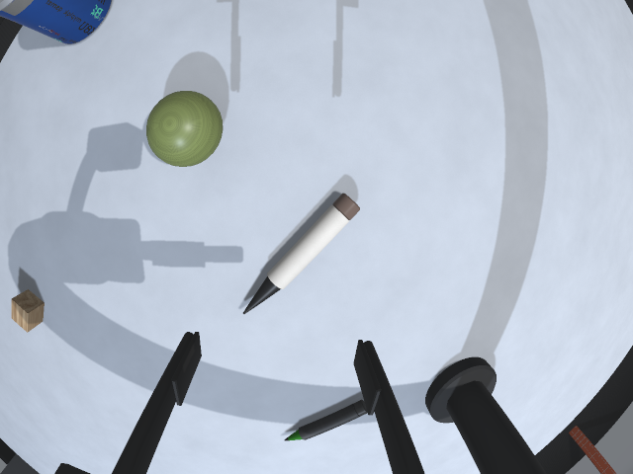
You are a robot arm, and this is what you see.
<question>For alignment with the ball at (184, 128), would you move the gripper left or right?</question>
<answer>left</answer>
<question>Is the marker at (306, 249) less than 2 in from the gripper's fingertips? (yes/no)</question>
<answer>No.</answer>
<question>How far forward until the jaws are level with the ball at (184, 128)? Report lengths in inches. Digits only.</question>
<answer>3.2</answer>
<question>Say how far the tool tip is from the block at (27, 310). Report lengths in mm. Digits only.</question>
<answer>311</answer>
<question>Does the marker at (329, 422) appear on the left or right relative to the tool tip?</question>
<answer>right</answer>
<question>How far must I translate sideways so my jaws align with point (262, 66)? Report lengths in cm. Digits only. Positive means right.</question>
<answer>-1.6</answer>
